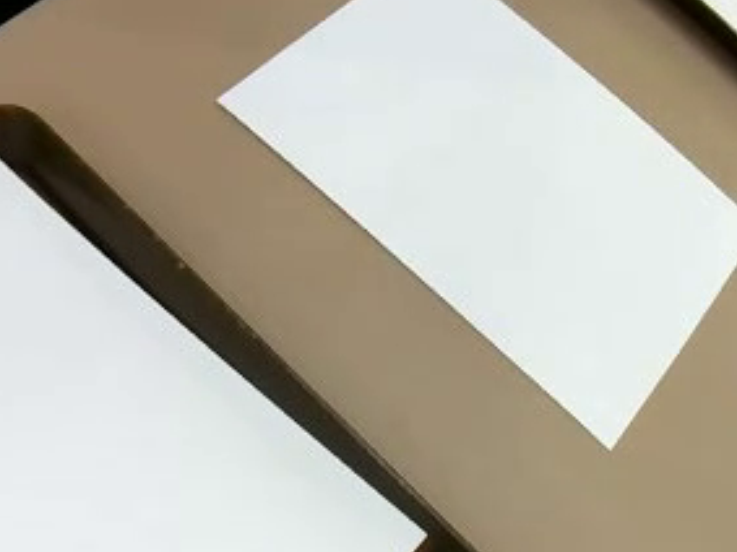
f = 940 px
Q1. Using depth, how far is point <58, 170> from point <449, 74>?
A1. 25.1 centimeters

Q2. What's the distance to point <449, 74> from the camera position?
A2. 58.4 centimeters

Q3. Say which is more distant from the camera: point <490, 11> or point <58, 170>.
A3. point <490, 11>

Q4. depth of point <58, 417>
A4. 42.4 centimeters

